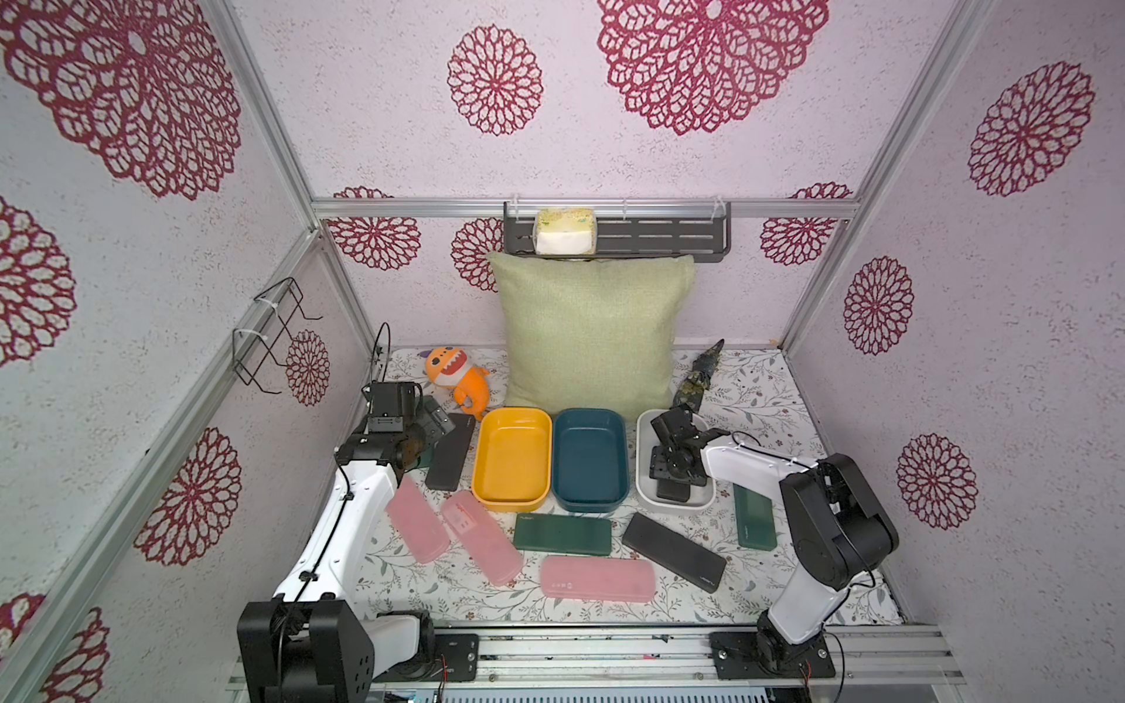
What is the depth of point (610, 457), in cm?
101.1
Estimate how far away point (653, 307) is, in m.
0.878
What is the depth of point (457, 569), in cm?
85.8
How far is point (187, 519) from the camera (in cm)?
66.0
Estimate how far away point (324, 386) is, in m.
1.043
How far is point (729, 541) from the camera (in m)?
0.892
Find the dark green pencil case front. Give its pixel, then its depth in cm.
(582, 534), 89.2 cm
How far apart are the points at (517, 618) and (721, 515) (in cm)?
46.5
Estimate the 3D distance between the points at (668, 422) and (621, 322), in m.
0.237
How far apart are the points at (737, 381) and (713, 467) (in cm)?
56.6
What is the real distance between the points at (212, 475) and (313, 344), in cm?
37.7
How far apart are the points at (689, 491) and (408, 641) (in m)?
0.599
